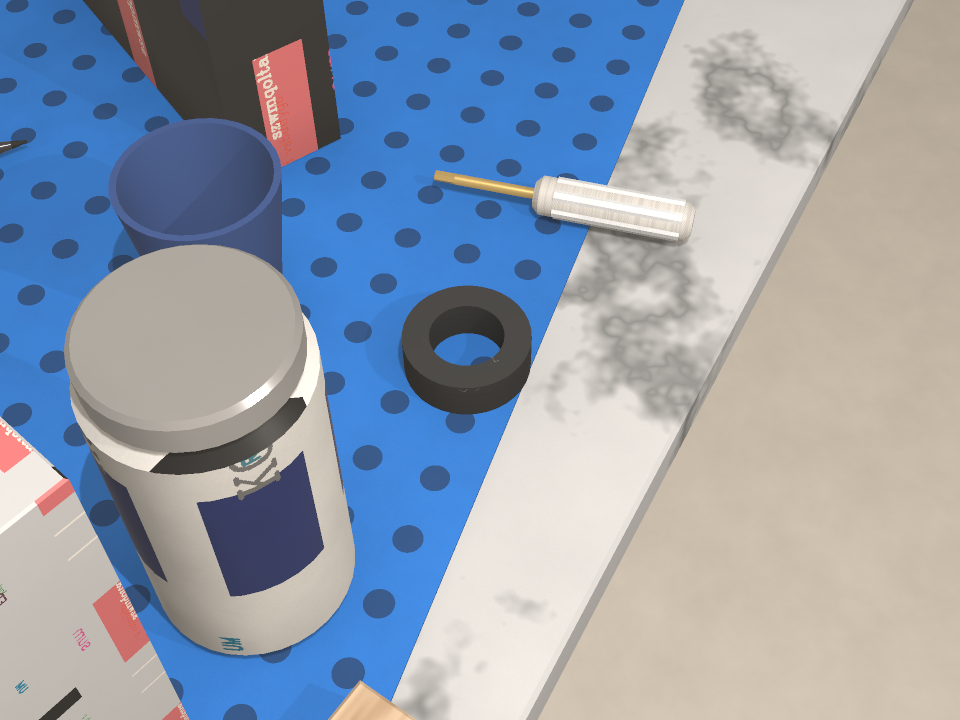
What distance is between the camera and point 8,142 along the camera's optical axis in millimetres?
632

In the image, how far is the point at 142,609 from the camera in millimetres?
490

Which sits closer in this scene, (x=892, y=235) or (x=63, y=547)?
(x=63, y=547)

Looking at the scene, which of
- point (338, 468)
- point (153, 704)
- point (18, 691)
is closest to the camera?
point (18, 691)

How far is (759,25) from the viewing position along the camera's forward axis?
0.69 metres

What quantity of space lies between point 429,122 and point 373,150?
34mm

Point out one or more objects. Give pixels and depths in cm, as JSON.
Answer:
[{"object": "cup", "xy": [201, 189], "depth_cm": 55.7}, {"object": "screwdriver", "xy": [595, 205], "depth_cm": 59.1}]

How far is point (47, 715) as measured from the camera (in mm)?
357

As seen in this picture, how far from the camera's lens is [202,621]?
45.4 centimetres

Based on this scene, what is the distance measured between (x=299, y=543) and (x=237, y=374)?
0.270 ft

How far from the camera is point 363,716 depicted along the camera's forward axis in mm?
440

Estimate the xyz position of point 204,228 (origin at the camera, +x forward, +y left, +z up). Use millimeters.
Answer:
(571, 122, 58)

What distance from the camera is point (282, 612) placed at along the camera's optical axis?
1.486 ft

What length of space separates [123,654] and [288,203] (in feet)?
0.96

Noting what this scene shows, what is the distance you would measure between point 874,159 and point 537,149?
39.84 inches

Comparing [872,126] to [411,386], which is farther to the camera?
[872,126]

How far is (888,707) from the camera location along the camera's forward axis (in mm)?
1131

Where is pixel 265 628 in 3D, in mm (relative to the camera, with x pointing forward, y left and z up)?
(457, 76, -95)
